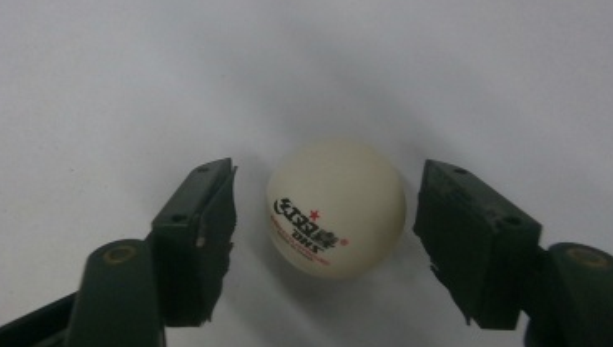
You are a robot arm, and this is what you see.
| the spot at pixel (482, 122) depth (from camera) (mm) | 138 |
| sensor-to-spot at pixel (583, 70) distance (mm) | 147 |
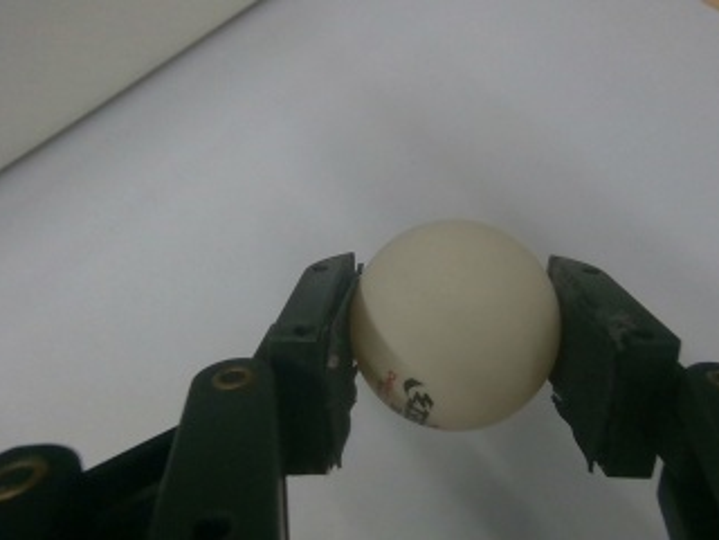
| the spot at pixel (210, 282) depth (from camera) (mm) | 188 |
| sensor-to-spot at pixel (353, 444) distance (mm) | 159 |
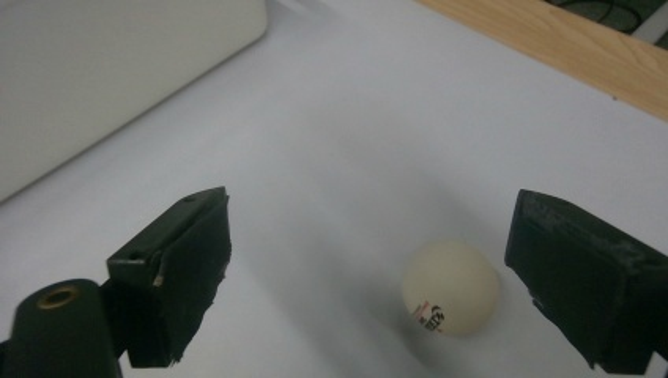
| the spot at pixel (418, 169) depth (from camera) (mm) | 204 |
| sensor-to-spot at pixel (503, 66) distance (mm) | 241 |
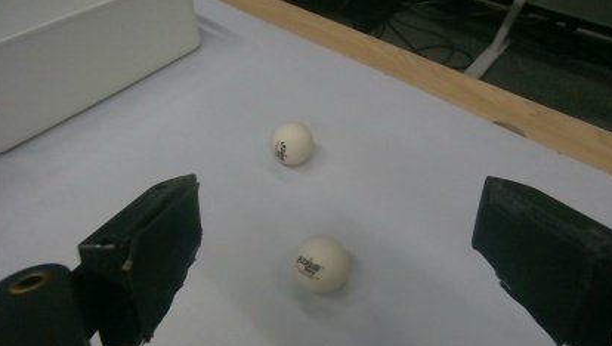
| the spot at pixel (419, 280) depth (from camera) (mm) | 243 |
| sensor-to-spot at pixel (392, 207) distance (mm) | 283 |
